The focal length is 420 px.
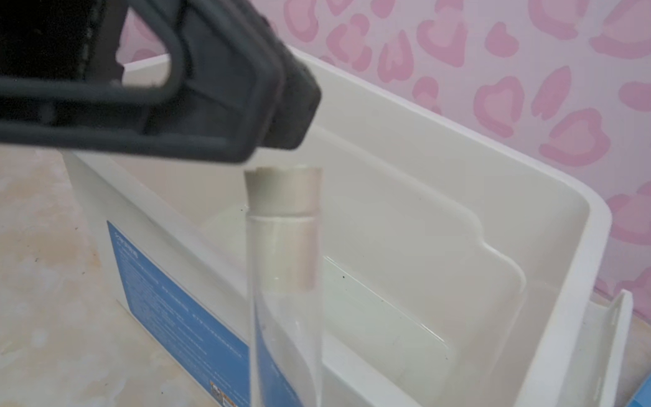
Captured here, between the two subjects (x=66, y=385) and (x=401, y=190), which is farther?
(x=401, y=190)

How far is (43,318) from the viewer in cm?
32.2

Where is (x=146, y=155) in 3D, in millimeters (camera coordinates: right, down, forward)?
(-27, -7, 61)

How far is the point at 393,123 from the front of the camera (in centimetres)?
36.0

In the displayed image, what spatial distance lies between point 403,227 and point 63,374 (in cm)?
30.0

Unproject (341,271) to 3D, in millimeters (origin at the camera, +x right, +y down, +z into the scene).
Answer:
(15, 67, 434)

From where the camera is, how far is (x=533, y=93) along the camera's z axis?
50.8 cm

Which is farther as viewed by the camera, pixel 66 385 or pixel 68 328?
pixel 68 328

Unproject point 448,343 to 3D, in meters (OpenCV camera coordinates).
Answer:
(0.110, 0.121, 0.386)

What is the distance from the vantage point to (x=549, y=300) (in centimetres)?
22.5

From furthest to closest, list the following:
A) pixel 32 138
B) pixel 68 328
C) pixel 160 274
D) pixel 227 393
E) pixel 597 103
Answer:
pixel 597 103, pixel 68 328, pixel 227 393, pixel 160 274, pixel 32 138

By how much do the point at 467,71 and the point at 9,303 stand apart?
1.769 feet

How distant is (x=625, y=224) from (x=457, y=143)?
28.7 centimetres

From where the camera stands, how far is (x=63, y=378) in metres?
0.29

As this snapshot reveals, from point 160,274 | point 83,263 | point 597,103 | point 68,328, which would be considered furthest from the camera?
point 597,103

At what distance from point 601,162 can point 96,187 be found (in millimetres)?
504

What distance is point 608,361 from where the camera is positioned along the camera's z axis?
0.20m

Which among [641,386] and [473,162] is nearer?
[473,162]

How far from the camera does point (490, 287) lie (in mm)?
348

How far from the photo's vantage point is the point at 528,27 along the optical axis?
19.28 inches

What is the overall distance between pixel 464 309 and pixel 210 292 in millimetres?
240

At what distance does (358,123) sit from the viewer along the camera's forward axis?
37.8 centimetres

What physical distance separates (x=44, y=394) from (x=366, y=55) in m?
0.53
